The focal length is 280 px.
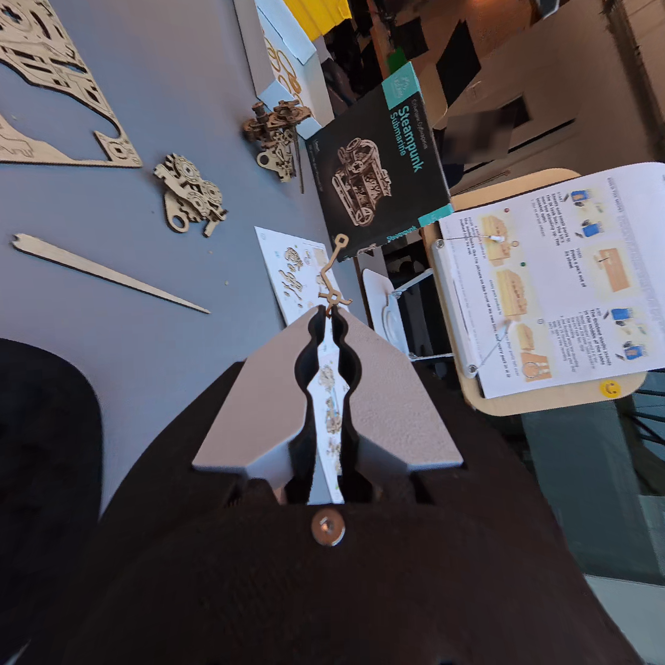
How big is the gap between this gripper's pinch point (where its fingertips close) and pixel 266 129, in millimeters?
249

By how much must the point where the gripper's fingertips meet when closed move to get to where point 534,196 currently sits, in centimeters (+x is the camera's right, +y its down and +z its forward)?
(30.1, -18.9, 26.0)

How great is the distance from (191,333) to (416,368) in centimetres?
17.0

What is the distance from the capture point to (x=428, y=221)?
1.170 feet

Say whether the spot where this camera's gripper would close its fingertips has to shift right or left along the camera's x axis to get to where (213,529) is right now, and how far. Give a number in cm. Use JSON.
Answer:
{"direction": "left", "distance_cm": 2.0}

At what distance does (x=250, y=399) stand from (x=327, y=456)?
24.6cm

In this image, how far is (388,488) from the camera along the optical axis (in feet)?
0.194

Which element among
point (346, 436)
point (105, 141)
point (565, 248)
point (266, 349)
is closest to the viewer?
point (346, 436)

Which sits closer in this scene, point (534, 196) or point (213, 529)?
point (213, 529)

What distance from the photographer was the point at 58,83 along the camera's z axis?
0.540 ft

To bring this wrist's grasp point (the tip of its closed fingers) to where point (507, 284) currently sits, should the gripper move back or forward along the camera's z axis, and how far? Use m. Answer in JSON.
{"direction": "forward", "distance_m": 0.259}

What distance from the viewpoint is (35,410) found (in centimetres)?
11.6

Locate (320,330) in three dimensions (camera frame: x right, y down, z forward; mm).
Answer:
(-5, -1, 124)

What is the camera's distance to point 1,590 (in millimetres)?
99

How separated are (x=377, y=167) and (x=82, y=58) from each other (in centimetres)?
30.1

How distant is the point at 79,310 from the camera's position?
0.492 ft

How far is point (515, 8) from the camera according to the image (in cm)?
406.6

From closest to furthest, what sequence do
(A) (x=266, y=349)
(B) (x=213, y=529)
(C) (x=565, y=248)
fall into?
(B) (x=213, y=529) < (A) (x=266, y=349) < (C) (x=565, y=248)

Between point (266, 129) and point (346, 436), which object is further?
point (266, 129)

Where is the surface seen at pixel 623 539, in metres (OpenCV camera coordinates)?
(3.295, 2.339, 3.158)

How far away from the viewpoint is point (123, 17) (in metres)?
0.216

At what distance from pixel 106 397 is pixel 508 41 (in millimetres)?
6122

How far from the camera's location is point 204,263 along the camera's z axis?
0.740 feet

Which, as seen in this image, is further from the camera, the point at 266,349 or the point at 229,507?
the point at 266,349

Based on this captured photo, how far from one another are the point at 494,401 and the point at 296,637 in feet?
1.445

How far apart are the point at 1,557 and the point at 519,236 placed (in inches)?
21.75

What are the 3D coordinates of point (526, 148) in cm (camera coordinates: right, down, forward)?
(265.4, -252.6, 382.1)
